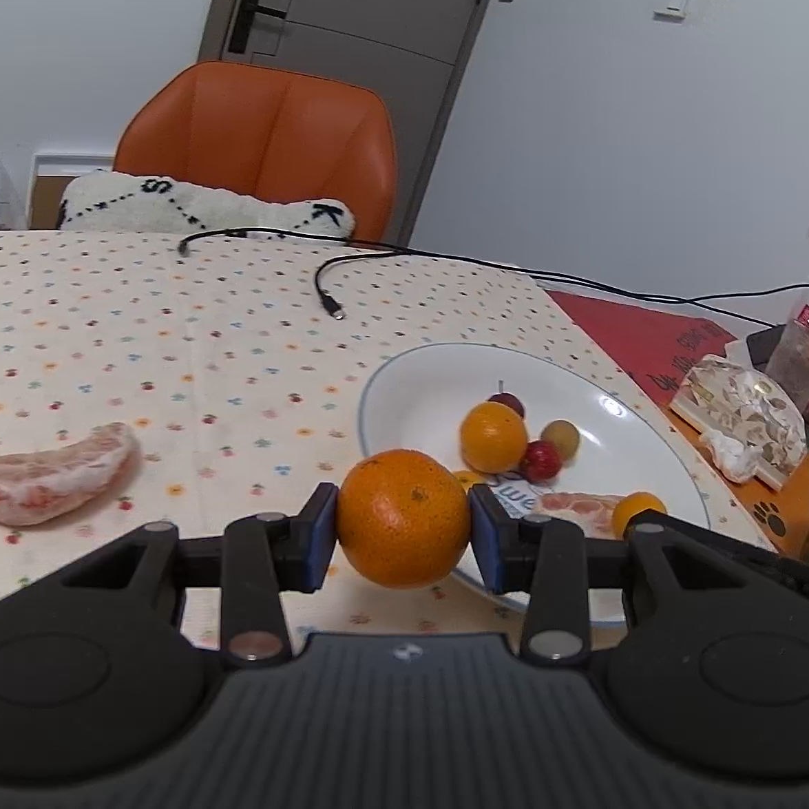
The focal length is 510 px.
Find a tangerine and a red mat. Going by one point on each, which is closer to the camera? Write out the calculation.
Tangerine: pixel (403, 517), depth ≈ 12.7 cm
Red mat: pixel (638, 334), depth ≈ 58.0 cm
Compare the depths: 12.7 < 58.0
Answer: tangerine
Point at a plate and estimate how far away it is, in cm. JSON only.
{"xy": [612, 436], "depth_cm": 31.4}
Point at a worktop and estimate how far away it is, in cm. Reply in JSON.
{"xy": [135, 326], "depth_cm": 30.3}
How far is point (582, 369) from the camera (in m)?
0.44
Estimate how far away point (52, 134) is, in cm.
116.3
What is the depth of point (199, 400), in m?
0.27
